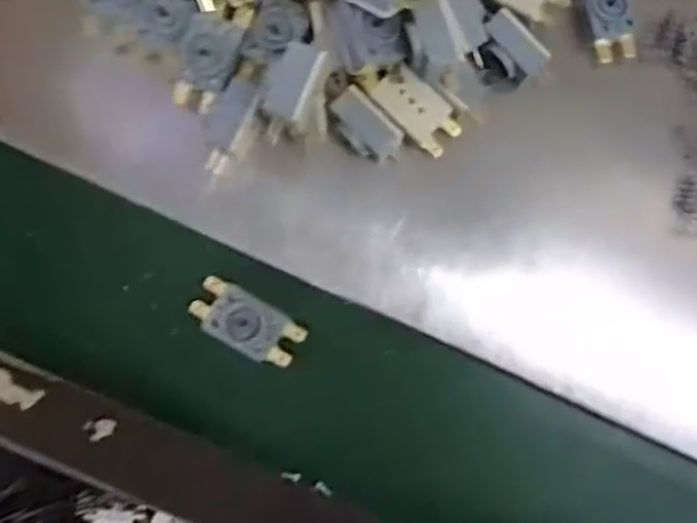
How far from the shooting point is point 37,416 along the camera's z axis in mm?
430

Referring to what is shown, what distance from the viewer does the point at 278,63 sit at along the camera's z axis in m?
0.357

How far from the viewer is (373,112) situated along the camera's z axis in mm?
377

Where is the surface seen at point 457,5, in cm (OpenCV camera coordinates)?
(5.7, -13.3, 36.8)

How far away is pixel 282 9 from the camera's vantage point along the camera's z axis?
38.8 centimetres

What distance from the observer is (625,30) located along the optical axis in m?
0.382

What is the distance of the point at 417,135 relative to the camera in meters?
0.380

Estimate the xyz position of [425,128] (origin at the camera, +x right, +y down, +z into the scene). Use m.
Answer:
(0.042, -0.070, 0.379)

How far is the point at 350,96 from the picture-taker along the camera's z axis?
14.79 inches

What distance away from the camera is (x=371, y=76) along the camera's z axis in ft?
1.215

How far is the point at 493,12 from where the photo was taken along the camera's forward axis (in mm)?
378

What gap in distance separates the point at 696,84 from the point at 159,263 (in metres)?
0.318

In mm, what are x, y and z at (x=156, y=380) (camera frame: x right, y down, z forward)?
(-100, 62, 438)
